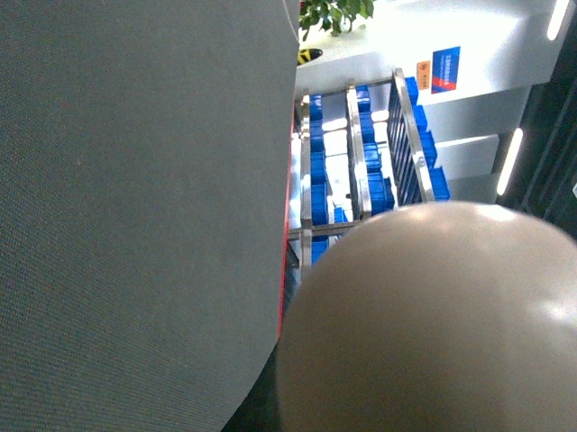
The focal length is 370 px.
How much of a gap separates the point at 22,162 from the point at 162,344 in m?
0.194

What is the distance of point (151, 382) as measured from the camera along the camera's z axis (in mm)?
313

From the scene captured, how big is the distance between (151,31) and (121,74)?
0.280 feet

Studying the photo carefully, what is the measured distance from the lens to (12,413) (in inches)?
7.69

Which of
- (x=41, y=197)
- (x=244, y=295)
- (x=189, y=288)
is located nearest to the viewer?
(x=41, y=197)

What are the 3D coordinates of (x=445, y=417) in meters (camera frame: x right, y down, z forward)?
(0.026, 0.034, 0.064)

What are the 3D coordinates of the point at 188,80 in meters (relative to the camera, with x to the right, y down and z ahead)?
(-0.133, -0.180, 0.443)

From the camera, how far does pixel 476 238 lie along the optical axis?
7.7 centimetres

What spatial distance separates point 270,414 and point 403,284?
0.140 ft

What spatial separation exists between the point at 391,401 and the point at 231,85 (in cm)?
60.1

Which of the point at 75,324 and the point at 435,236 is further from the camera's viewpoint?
the point at 75,324

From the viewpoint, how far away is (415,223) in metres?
0.083

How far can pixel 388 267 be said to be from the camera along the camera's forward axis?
76 millimetres

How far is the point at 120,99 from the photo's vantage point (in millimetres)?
307

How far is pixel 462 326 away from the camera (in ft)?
0.221

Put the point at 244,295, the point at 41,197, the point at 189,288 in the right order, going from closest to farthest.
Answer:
the point at 41,197 < the point at 189,288 < the point at 244,295

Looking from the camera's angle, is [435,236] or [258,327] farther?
[258,327]

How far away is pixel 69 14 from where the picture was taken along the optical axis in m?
0.262

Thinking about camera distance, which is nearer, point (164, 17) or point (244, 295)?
point (164, 17)

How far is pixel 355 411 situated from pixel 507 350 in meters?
0.030

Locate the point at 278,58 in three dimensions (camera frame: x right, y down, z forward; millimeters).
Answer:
(-49, -435, 936)

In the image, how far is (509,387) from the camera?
0.210 feet

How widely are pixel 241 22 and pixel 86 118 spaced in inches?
20.19
